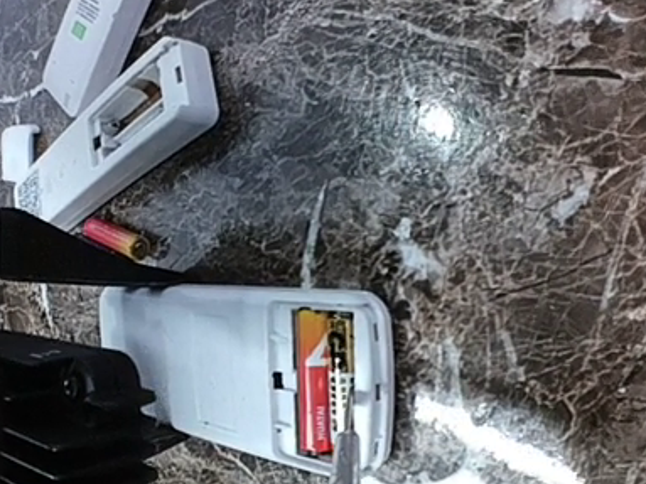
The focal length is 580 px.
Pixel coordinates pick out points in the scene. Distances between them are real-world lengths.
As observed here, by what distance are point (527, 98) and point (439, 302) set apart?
2.31 inches

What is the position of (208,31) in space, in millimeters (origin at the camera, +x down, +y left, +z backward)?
(-83, 45, -215)

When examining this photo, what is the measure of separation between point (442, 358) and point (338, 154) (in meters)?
0.068

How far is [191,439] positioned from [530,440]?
13.7 cm

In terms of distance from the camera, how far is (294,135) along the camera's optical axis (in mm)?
186

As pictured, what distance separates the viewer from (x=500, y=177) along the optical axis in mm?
143

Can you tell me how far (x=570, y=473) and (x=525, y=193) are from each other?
7.2 cm

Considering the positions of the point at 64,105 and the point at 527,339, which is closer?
the point at 527,339

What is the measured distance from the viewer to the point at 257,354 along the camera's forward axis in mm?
171

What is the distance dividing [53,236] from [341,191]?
88 mm

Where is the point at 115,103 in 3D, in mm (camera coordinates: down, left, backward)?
(-58, 85, -223)

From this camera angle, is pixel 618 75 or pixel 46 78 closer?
pixel 618 75

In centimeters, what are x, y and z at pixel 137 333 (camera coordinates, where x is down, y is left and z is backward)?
(3.3, 6.9, -20.4)

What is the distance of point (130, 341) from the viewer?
0.206 m

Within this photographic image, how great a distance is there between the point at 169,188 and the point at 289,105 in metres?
0.067

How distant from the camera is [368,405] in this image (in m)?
0.154

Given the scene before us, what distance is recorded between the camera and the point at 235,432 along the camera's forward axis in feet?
0.591

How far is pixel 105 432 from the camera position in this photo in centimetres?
8.8

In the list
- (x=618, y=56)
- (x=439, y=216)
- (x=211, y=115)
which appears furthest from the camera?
(x=211, y=115)

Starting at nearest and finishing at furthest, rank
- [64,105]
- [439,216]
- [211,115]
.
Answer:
[439,216]
[211,115]
[64,105]

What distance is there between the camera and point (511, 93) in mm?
141

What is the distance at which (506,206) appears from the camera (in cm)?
14.2

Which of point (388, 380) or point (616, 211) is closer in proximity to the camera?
point (616, 211)
